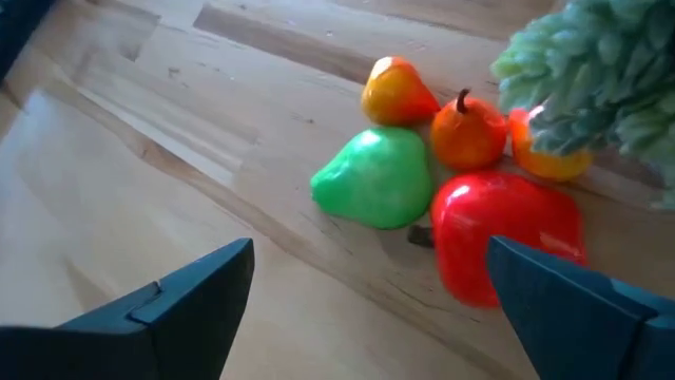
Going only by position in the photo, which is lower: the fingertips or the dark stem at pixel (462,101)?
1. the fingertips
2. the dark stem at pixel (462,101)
1
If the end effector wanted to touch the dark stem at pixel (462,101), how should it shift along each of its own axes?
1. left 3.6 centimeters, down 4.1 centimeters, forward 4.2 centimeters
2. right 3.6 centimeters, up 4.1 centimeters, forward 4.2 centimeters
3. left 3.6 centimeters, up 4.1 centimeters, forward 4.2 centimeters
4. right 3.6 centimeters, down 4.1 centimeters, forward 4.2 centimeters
2
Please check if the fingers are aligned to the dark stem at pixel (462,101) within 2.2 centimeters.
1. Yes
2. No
2
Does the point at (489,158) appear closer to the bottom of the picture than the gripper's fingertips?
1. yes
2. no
2
